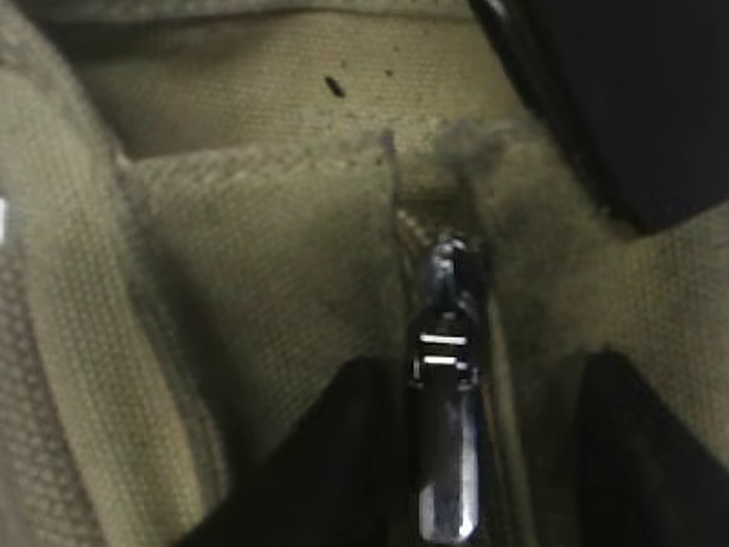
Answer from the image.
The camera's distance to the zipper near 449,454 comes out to 11.3 centimeters.
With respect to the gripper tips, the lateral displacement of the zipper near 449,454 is 0.5 centimeters left.
